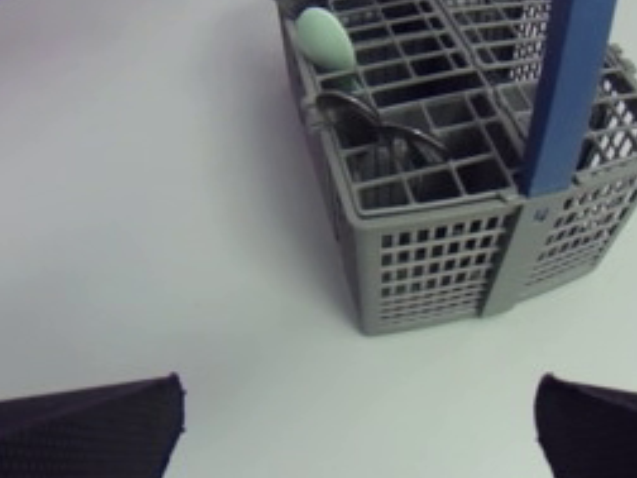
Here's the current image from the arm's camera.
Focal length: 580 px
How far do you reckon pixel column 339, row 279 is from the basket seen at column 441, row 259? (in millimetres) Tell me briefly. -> I'd say 93 mm.
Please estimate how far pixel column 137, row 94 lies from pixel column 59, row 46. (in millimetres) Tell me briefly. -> 131 mm or so.
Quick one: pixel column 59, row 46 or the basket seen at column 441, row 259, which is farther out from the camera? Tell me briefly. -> Pixel column 59, row 46 sits farther back.
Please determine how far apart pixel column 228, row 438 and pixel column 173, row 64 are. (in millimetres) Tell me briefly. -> About 299 mm apart.
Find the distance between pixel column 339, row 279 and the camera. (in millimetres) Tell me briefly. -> Maybe 326 mm.
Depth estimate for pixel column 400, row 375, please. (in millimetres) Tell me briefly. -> 293 mm.
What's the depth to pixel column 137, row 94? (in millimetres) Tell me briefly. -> The depth is 426 mm.
